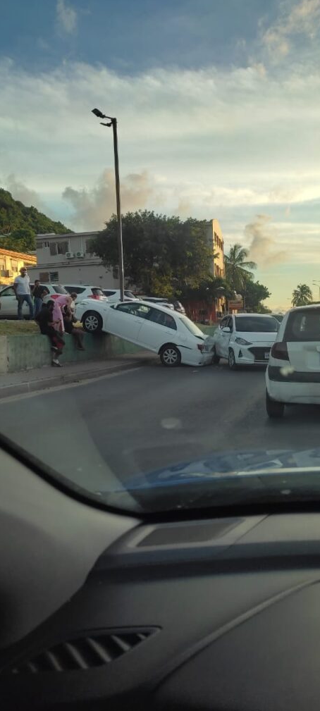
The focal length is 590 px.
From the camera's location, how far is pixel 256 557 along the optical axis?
1785 mm

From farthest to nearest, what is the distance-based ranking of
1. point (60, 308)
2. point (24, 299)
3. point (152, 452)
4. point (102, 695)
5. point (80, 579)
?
point (24, 299) → point (60, 308) → point (152, 452) → point (80, 579) → point (102, 695)

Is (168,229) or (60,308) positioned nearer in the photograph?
(60,308)

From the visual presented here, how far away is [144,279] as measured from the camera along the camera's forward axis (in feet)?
160

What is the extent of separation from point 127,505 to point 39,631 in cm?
60

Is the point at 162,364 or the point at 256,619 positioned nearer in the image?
the point at 256,619

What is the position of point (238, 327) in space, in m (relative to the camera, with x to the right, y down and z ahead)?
(2.24, -0.80, 16.72)

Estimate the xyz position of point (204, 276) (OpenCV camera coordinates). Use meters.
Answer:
(3.78, -6.78, 50.35)

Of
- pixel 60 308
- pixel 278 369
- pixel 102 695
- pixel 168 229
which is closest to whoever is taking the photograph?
pixel 102 695

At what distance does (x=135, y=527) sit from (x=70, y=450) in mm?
1959

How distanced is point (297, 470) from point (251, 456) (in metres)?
0.44

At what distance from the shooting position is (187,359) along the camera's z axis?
17.4 metres

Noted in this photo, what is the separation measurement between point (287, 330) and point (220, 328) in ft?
33.3

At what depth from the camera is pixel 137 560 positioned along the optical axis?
70.4 inches

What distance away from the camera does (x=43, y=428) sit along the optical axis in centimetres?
542

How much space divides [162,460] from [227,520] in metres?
2.06

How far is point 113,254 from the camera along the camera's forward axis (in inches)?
1958

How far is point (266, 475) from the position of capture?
221 cm

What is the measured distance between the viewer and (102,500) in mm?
2115

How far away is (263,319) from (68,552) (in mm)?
15884

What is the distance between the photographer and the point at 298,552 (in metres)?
1.79

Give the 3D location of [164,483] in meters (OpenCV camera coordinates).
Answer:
(0.02, 0.49, 2.26)

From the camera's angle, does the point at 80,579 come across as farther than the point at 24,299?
No
